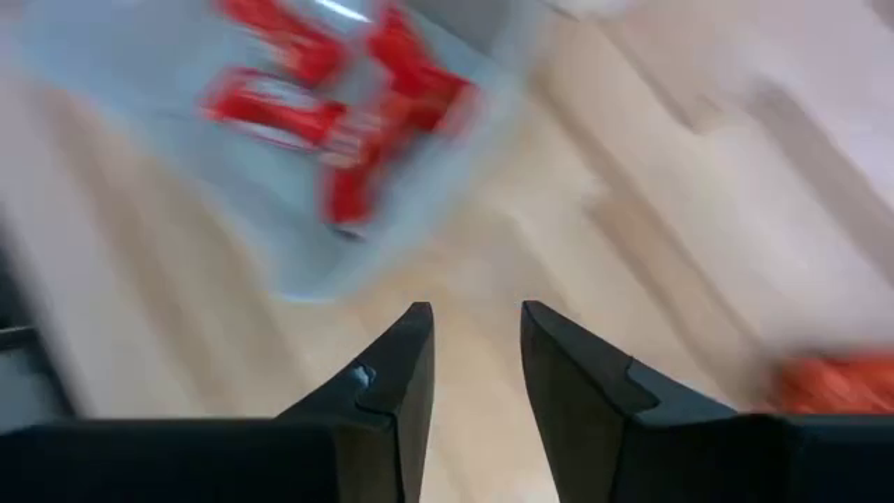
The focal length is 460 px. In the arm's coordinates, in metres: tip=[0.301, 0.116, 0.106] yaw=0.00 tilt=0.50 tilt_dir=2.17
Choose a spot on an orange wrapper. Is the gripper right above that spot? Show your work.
Orange wrapper: pixel (824, 377)
Spot straight below the gripper: (536, 298)
Error right in the picture ≈ 0.112 m
Error up in the picture ≈ -0.028 m
Picture right, in the arm's axes = (cos(yaw), sin(yaw)) = (cos(0.00), sin(0.00)) = (1.000, 0.000)
Picture up, in the arm's axes = (-sin(yaw), cos(yaw)) = (0.000, 1.000)
Move = error right * picture right + error up * picture up = 0.112 * (1.000, 0.000) + (-0.028) * (0.000, 1.000) = (0.112, -0.028) m
Target = tip + move = (0.301, 0.116) + (0.112, -0.028) = (0.413, 0.088) m
Distance to move = sqrt(0.112^2 + (-0.028)^2) = 0.115 m
Lined up (within 0.02 m)? 0.115 >= 0.02, so no
